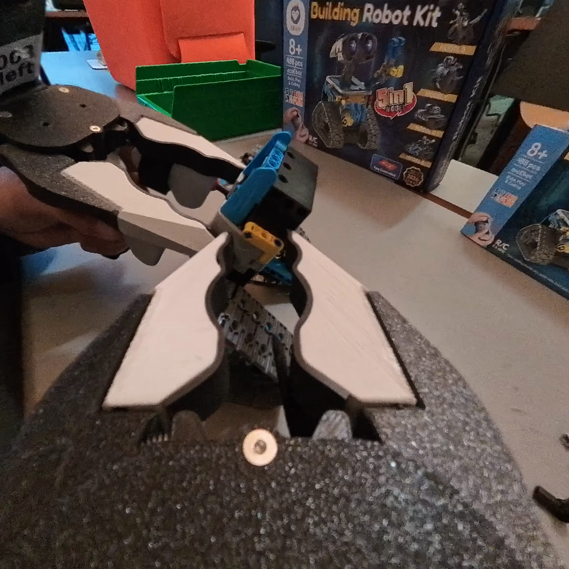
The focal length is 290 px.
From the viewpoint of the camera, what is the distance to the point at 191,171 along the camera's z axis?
202 millimetres

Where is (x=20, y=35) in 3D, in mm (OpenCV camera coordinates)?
(-135, -127, 127)

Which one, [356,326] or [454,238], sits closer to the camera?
[356,326]

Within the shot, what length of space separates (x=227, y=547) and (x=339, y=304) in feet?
0.207

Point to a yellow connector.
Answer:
(262, 242)

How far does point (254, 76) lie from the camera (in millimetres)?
666

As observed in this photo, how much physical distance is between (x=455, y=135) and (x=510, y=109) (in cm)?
155.6

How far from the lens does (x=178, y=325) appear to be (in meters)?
0.081

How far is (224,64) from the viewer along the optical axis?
2.076ft

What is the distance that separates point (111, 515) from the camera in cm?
4.4

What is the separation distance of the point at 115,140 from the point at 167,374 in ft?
0.585

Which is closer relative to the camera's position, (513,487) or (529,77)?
(513,487)

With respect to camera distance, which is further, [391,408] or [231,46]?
[231,46]

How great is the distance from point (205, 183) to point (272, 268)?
0.273 feet

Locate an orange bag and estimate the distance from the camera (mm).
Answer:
(173, 3), 515 mm

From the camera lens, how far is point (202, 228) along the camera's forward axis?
0.504 feet

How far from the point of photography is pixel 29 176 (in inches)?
5.20

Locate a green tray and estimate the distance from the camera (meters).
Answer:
(210,96), 0.476 meters

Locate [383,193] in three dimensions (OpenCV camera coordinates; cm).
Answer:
(14.7, -13.9, 43.3)

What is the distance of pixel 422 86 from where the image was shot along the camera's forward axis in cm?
36.1

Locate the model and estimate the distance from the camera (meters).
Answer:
(291, 181), 0.152 meters
